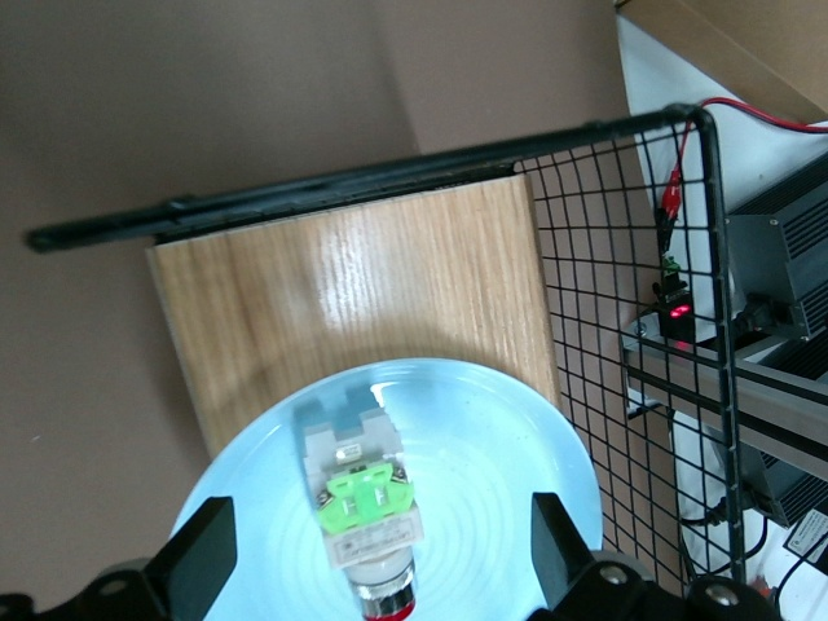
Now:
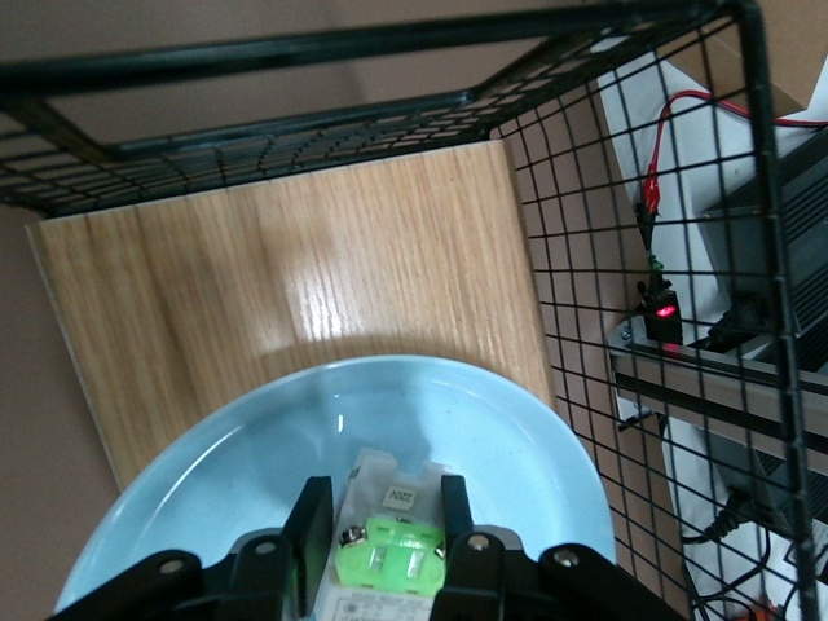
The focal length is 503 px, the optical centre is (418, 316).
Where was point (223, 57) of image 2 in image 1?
[324, 184]
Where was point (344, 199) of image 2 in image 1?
[389, 227]
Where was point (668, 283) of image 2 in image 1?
[684, 284]
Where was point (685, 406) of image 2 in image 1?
[688, 401]
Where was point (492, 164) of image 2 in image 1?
[514, 197]
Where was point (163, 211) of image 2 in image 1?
[247, 237]
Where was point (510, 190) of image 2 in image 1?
[528, 219]
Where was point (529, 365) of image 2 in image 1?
[538, 365]
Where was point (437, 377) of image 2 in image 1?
[460, 375]
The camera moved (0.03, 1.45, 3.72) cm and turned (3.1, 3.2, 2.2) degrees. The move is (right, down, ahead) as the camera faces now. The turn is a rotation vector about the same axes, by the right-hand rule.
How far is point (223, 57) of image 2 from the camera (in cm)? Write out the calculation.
Match in image 1: (324, 184)
Lens distortion: small
Without the rotation = (324, 184) rotated by (-3.1, -3.2, -2.2) degrees = (291, 215)
Parallax in y = 215 - 57 = 158 px
Pixels from centre = 215 - 316 = -101 px
Depth = (focal length × move down - pixels from centre × move ahead) / parallax = (503 × 1.45 - (-101) × 3.72) / 158 = (729.35 - (-375.72)) / 158 = 1105.07 / 158 = 7.0 cm
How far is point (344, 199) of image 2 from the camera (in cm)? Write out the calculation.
Match in image 1: (389, 227)
Lens distortion: small
Without the rotation = (389, 227) rotated by (-3.1, -3.2, -2.2) degrees = (358, 256)
Parallax in y = 256 - 199 = 57 px
Pixels from centre = 256 - 316 = -60 px
Depth = (focal length × move down - pixels from centre × move ahead) / parallax = (503 × 1.45 - (-60) × 3.72) / 57 = (729.35 - (-223.2)) / 57 = 952.55 / 57 = 16.7 cm
